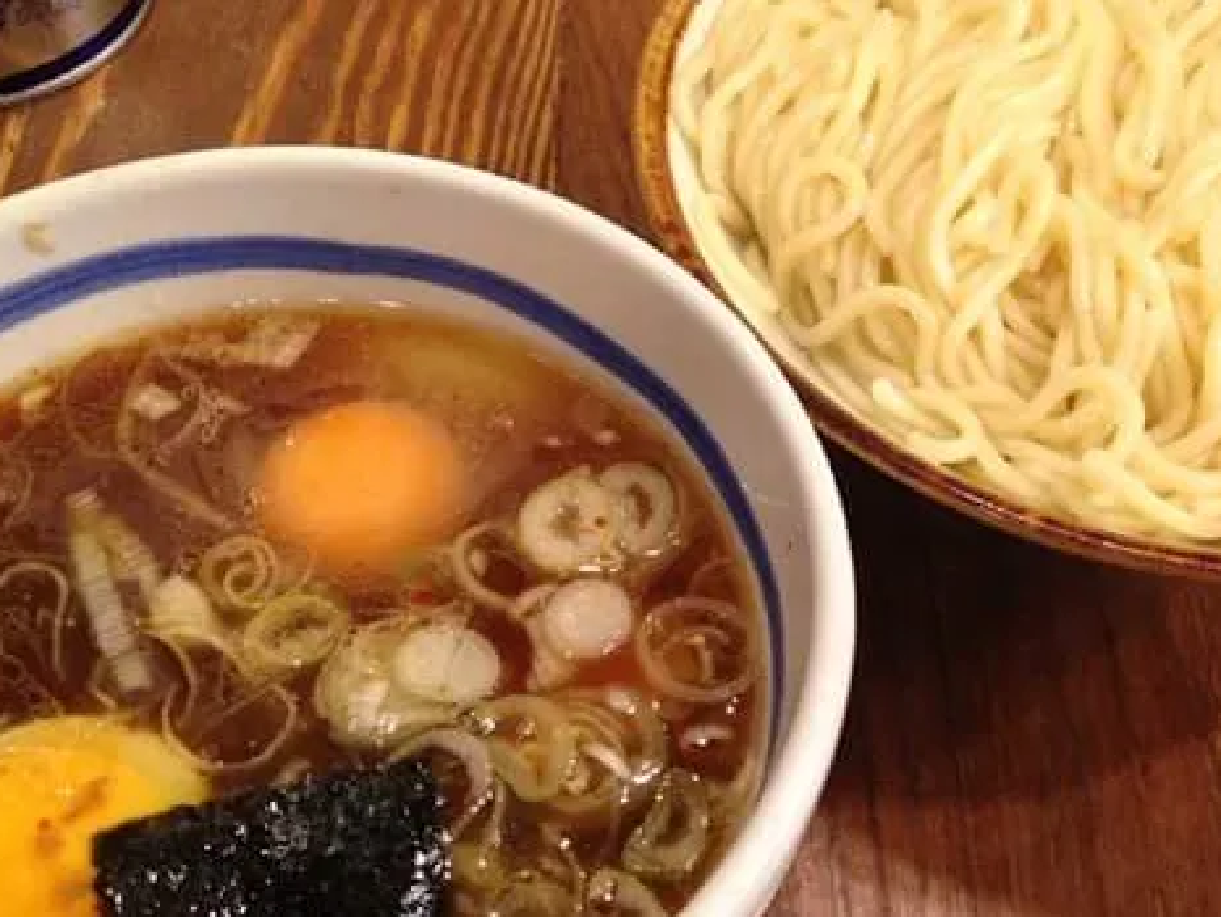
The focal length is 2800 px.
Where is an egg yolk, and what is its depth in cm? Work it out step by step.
Position in the image: (362, 486)
Opposite edges: (258, 499), (462, 470)
Size in the image = √((462 − 258)² + (499 − 470)²) = 206 px
Actual size ≈ 3.5 cm
Depth = focal length × actual size / size in the image = 2800 × 3.5 / 206 = 47.6 cm
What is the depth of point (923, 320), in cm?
56.2
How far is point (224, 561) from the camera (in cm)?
46.6
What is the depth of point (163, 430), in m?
0.486
